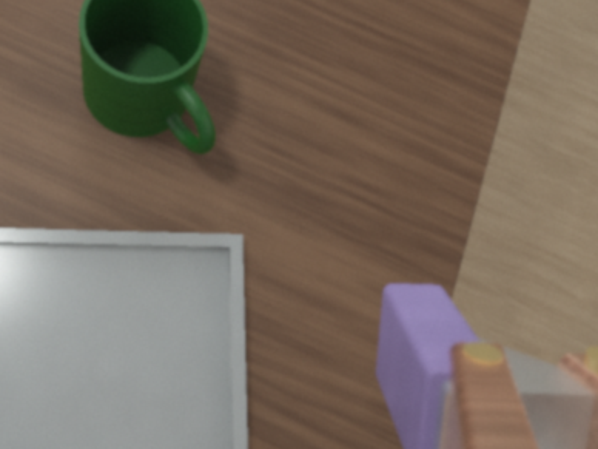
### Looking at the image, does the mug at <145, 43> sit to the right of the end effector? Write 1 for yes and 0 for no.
0

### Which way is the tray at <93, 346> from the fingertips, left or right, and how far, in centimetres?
Left 6.6 cm.

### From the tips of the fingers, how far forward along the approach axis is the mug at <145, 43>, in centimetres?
36.6 cm.

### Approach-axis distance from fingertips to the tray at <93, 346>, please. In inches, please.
10.0 in.

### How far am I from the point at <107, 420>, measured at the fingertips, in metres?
0.303 m.

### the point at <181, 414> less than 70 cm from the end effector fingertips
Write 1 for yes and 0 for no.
1

